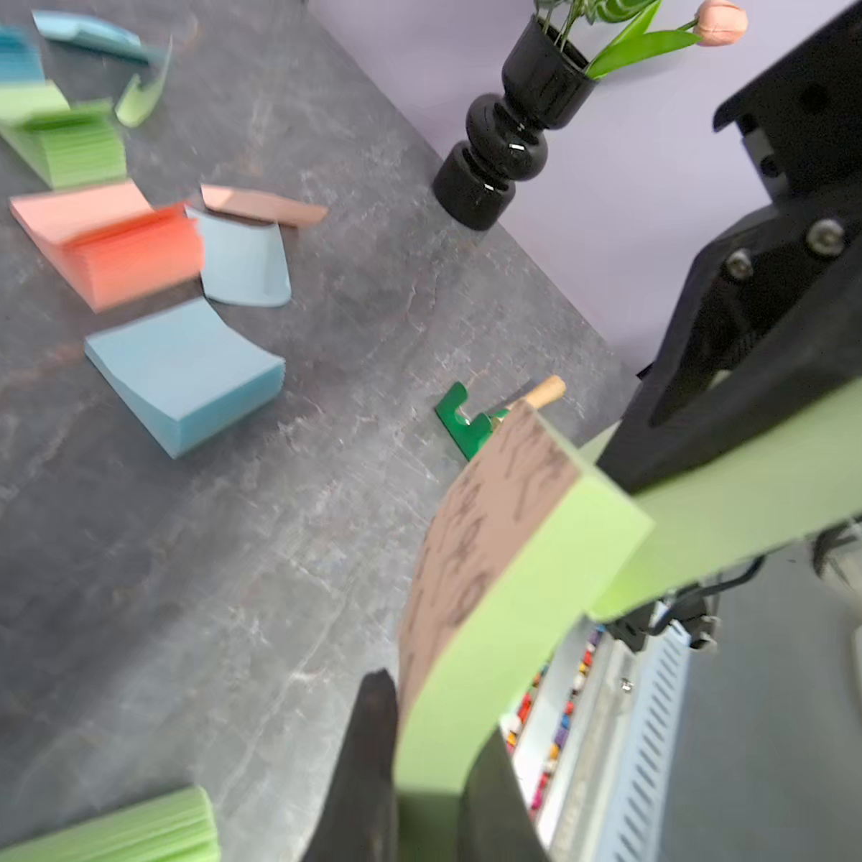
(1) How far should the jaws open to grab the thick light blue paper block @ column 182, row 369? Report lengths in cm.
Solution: 7.7 cm
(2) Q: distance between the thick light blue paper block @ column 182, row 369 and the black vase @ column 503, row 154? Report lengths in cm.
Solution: 40.8 cm
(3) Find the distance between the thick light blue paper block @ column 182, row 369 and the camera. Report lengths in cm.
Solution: 27.3 cm
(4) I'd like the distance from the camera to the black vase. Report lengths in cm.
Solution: 51.2 cm
